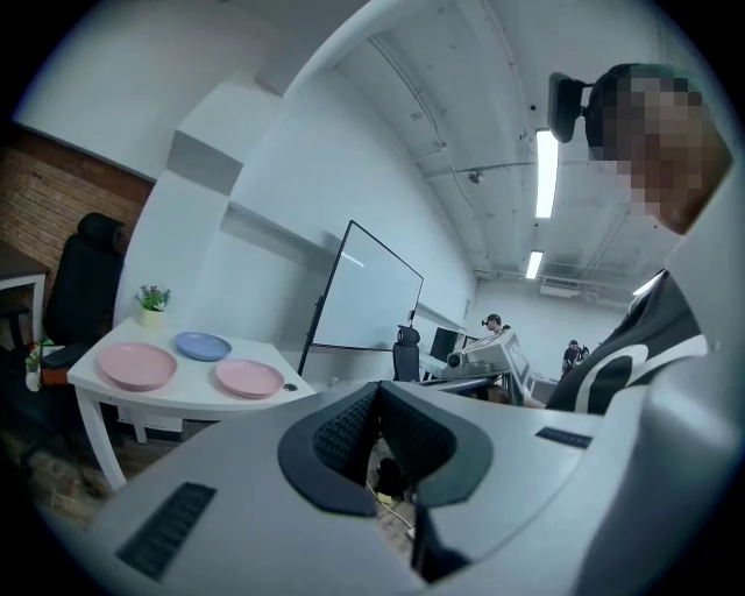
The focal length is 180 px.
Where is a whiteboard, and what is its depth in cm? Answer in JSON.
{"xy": [374, 289], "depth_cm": 146.7}
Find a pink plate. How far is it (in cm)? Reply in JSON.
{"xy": [249, 380], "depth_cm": 53.0}
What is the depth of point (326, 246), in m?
1.247
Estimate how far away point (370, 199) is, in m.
1.510
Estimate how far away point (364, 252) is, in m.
1.330
